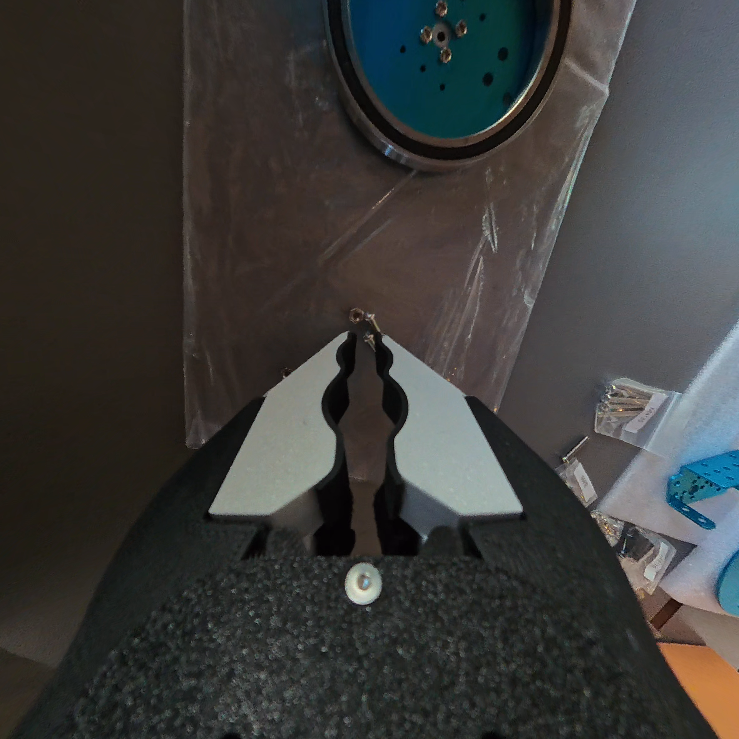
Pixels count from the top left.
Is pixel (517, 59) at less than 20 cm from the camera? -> yes
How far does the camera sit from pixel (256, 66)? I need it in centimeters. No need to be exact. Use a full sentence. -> The camera sees pixel (256, 66) at a depth of 12 cm.
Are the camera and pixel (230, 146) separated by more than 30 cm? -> no
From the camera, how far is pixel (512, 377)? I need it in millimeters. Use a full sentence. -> The distance from the camera to pixel (512, 377) is 181 mm.
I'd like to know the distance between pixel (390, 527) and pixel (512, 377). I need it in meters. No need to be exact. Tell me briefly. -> Straight-line distance, pixel (390, 527) to pixel (512, 377): 0.12 m.
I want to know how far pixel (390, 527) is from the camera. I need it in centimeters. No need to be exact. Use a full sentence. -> Seen from the camera, pixel (390, 527) lies at a depth of 20 cm.
